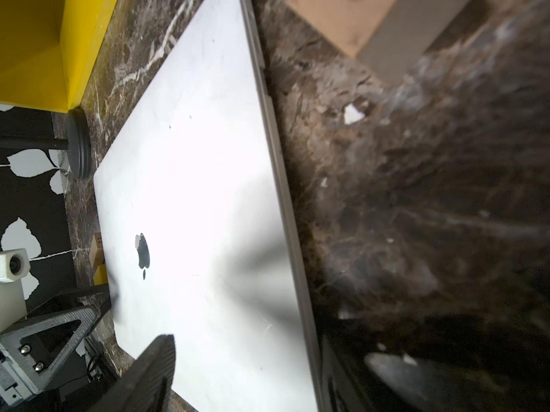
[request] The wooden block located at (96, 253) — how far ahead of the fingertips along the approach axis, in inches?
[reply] around 8.7 inches
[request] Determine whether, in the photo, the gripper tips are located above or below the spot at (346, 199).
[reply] below
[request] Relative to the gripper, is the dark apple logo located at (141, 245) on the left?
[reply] yes
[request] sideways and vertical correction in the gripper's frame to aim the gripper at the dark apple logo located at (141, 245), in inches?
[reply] left by 3.7 inches, down by 1.2 inches
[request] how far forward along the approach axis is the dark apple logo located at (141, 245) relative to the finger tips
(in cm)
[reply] around 11.2 centimeters
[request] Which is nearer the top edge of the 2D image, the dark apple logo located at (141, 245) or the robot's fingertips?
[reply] the dark apple logo located at (141, 245)
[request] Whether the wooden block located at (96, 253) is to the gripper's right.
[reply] no
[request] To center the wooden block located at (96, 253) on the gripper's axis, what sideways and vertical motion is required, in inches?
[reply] left by 8.8 inches, down by 4.7 inches
